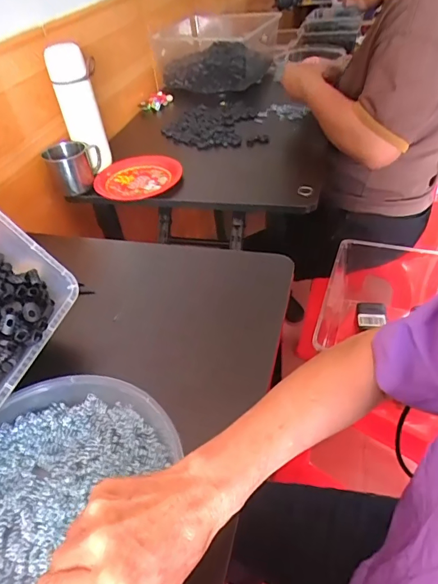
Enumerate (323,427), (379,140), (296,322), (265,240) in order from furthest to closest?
(296,322), (265,240), (379,140), (323,427)

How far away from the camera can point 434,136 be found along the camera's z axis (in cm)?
82.3

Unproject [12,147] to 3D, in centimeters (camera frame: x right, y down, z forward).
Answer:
(-36.1, -25.3, 73.4)

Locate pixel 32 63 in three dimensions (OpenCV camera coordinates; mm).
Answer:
(-330, -405, 745)

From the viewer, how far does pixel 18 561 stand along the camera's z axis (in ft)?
1.110

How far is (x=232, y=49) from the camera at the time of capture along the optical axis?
43.17 inches

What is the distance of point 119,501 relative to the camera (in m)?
0.263

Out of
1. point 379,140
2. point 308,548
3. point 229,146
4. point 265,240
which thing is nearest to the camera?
point 308,548

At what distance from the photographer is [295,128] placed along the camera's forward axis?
3.118 ft

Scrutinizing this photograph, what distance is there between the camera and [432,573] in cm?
24.5

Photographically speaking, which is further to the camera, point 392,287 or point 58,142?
point 392,287

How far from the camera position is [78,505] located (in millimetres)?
360

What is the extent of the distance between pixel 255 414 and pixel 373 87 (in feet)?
2.016

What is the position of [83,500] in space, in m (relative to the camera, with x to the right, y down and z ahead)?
(-0.118, 0.181, 0.366)

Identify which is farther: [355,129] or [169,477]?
[355,129]

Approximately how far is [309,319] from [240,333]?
1.945 feet

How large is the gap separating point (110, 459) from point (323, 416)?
0.201 metres

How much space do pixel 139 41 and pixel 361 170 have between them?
0.600m

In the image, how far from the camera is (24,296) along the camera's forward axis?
1.553 feet

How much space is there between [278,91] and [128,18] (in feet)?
1.424

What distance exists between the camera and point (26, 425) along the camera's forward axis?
42.7cm

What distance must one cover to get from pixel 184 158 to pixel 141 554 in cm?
78.7

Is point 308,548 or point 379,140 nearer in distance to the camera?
point 308,548
